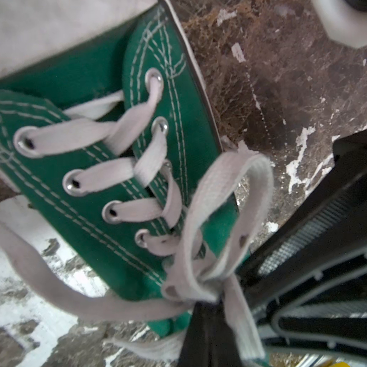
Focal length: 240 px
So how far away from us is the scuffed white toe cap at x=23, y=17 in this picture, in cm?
7.0cm

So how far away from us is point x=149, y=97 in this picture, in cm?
8.7cm

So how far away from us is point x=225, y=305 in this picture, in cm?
8.3cm

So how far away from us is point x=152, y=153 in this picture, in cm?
9.1cm

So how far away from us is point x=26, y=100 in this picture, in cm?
7.4cm

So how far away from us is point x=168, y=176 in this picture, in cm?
10.0cm

